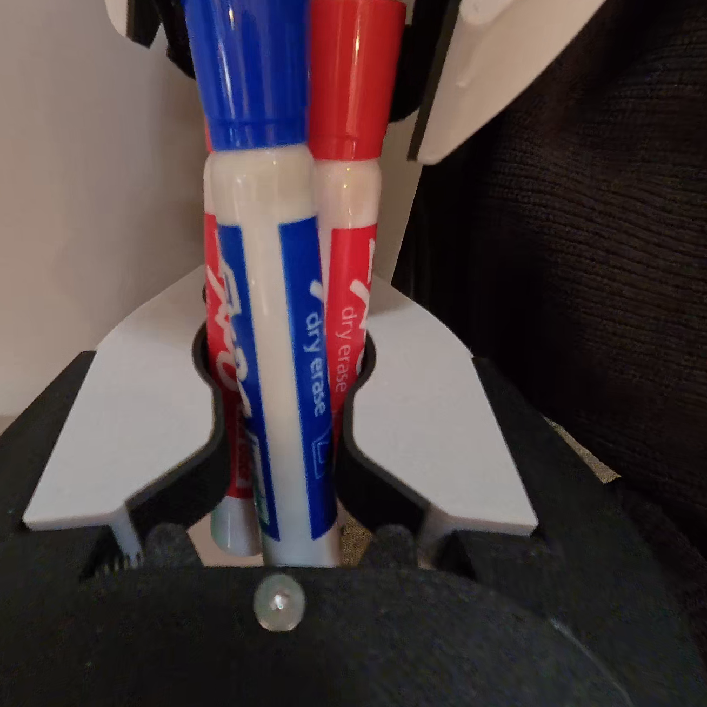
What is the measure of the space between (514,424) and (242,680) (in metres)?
0.059

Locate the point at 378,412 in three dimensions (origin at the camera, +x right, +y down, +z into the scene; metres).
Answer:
(0.004, 0.010, 0.083)

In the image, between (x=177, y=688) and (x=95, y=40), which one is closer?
(x=177, y=688)

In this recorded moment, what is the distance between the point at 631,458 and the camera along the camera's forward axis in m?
0.260

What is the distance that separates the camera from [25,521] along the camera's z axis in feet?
0.191

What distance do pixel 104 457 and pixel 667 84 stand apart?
280 millimetres

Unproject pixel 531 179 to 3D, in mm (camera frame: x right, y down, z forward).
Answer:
(90, -94, 238)

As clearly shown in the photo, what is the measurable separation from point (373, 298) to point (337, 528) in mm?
54

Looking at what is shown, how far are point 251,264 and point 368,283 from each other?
0.028m

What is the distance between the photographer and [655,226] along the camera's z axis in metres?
0.229

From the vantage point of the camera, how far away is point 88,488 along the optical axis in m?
0.063

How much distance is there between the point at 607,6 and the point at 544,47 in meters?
0.240

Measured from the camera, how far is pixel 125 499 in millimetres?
63

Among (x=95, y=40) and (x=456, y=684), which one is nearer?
(x=456, y=684)

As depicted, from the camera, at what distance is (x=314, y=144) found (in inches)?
2.75

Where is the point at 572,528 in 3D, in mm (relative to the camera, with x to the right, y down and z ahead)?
(30, 24, 70)

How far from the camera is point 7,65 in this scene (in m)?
0.117

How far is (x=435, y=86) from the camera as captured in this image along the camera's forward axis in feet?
0.210

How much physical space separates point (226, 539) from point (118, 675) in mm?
61

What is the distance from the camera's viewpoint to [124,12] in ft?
0.215
